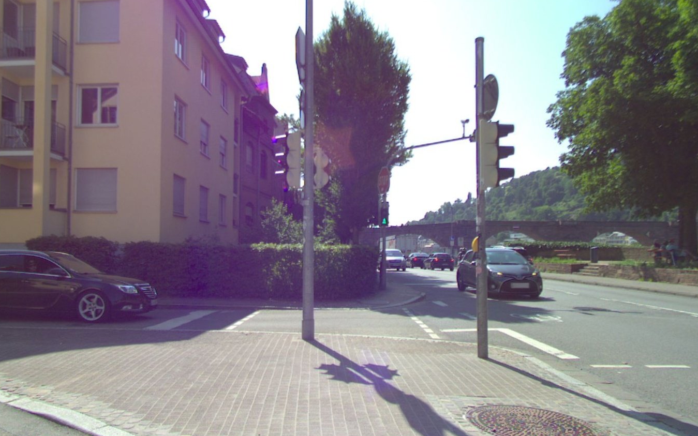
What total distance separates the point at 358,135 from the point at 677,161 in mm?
19659

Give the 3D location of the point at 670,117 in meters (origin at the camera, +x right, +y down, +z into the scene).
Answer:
(15.25, -4.65, 26.79)

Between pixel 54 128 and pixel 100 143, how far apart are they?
1501 mm

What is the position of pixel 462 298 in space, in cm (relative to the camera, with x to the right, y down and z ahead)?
(344, 242, 1636)

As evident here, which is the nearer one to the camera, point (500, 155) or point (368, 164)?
point (500, 155)

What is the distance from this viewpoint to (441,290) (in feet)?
63.6

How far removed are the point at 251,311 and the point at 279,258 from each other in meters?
2.31

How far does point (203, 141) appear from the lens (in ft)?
71.6

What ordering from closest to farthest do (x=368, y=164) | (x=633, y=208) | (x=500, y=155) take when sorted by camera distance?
(x=500, y=155) < (x=368, y=164) < (x=633, y=208)

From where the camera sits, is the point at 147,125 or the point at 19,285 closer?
the point at 19,285

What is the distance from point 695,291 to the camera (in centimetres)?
1956

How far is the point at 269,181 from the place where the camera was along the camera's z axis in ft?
113

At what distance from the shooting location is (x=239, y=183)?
2851 centimetres

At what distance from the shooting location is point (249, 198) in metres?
30.3

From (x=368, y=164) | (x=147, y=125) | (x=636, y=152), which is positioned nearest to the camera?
(x=147, y=125)

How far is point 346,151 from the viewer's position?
1945 centimetres

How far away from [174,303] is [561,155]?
24.5 metres

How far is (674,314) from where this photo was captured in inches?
496

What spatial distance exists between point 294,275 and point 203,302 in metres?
2.73

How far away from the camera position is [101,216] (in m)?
16.3

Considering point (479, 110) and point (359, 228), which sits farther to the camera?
point (359, 228)

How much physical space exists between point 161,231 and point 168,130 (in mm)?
3443

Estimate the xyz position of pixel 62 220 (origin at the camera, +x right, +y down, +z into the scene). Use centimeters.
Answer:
(-948, 6, 1615)
